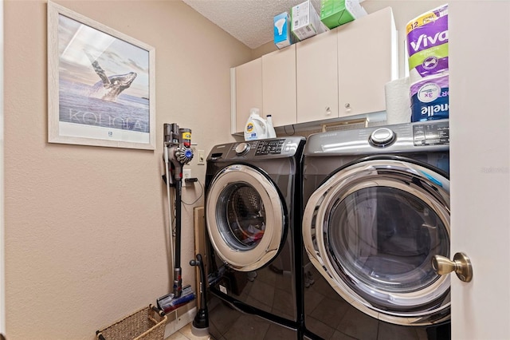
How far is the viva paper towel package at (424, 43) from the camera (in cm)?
95.7
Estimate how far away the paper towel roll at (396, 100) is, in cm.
114.0
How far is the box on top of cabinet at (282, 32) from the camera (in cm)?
175.5
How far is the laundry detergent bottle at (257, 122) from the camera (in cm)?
175.3
